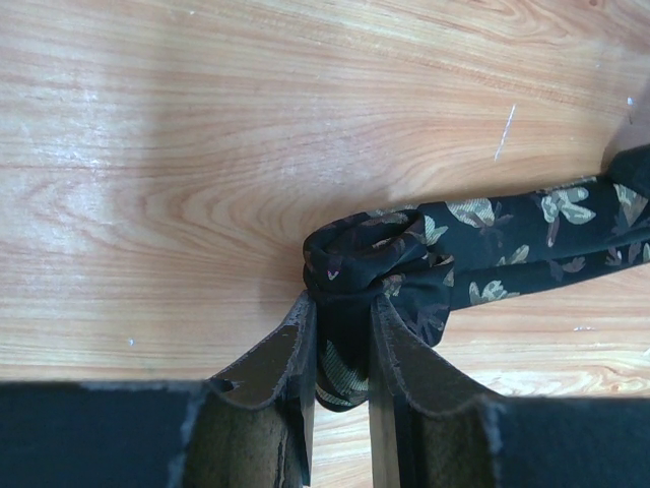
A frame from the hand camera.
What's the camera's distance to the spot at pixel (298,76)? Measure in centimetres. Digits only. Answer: 14.5
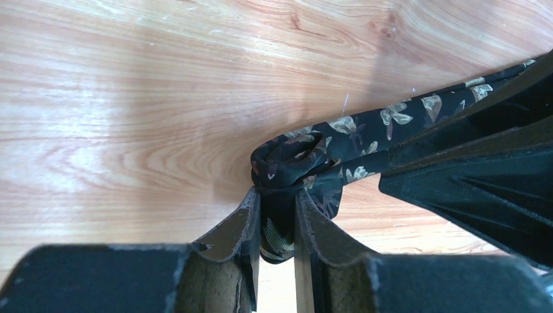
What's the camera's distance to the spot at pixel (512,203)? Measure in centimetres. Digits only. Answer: 11.9
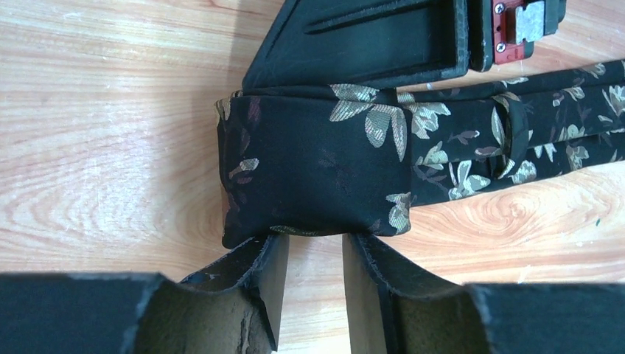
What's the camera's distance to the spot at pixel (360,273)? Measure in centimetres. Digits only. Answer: 8.8
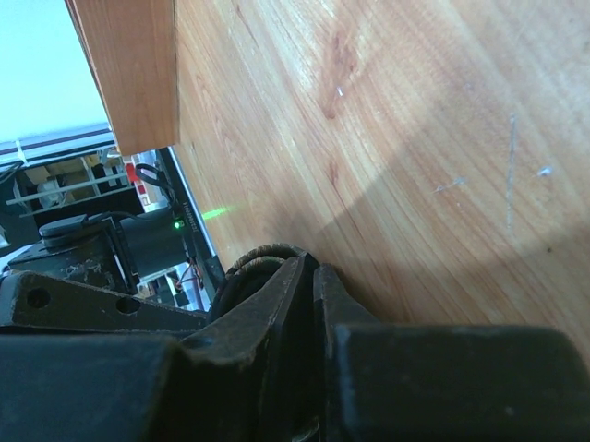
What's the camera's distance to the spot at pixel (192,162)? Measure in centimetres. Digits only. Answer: 33.2
